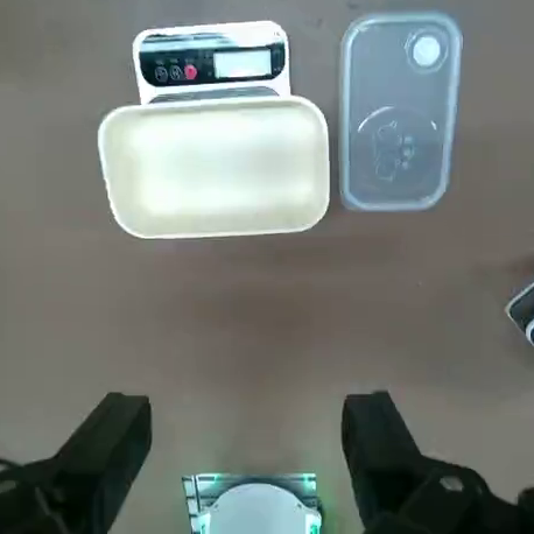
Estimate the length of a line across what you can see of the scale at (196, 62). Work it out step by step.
Actual size ≈ 14.8 cm
Opposite edges: (135, 67), (288, 57)
Apparent size = √((288 − 135)² + (67 − 57)²) = 153 px
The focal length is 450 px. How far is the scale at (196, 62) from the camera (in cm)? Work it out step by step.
Distance = focal length × actual size / apparent size = 450 × 14.8 / 153 = 43.5 cm
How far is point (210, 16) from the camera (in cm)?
42.8
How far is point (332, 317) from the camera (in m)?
0.554
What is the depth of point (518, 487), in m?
0.655
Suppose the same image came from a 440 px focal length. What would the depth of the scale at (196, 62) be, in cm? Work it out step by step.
Distance = focal length × actual size / apparent size = 440 × 14.8 / 153 = 42.6 cm
